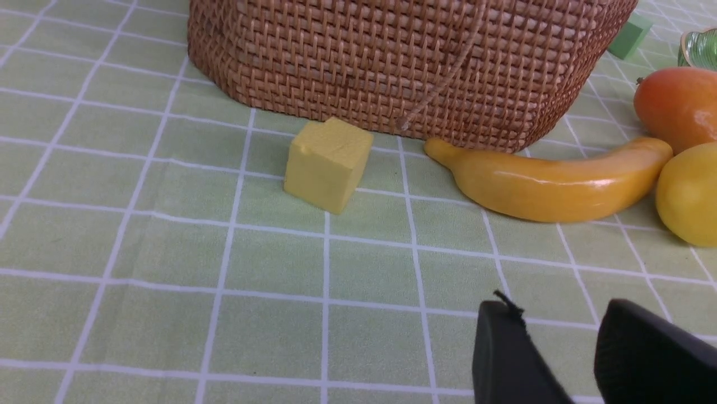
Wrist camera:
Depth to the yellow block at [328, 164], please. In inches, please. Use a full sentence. Measured from the camera, the yellow block at [328, 164] is 9.8 inches away.
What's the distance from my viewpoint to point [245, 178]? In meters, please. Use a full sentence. Seen from the camera, point [245, 178] lies at a depth of 0.273 meters.
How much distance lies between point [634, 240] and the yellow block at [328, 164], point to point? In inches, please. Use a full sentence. As the crow flies, point [634, 240] to the yellow block at [328, 164] is 8.8 inches.
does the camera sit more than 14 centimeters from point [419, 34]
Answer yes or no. Yes
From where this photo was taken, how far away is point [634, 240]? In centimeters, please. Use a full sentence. The camera sees point [634, 240] at a depth of 34.2 centimeters.
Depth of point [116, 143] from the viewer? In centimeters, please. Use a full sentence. Point [116, 143] appears at a camera distance of 26.4 centimeters.
